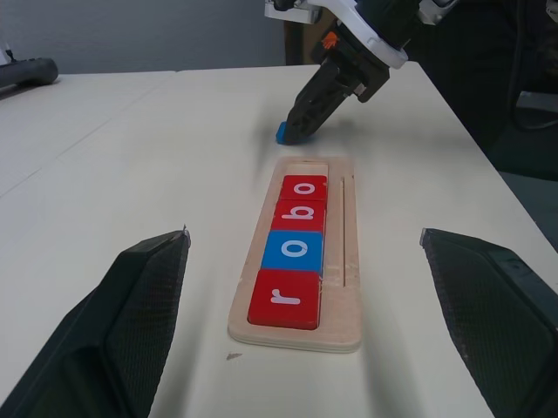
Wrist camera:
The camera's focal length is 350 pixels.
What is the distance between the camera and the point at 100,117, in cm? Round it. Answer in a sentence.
The distance from the camera to the point at 100,117 is 44 cm.
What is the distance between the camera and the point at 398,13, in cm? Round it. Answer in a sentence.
The distance from the camera to the point at 398,13 is 24 cm.
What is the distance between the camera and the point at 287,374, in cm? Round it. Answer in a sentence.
The distance from the camera to the point at 287,374 is 15 cm.
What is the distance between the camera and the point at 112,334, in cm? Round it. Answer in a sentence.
The distance from the camera to the point at 112,334 is 6 cm.
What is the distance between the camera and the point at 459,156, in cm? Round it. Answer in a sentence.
The distance from the camera to the point at 459,156 is 30 cm.
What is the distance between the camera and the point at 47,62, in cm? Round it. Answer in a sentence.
The distance from the camera to the point at 47,62 is 59 cm.
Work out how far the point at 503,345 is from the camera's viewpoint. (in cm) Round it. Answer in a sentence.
The estimated depth of the point at 503,345 from the camera is 7 cm.
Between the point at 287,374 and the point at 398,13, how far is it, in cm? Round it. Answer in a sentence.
In the real scene, the point at 398,13 and the point at 287,374 are separated by 24 cm, point to point.
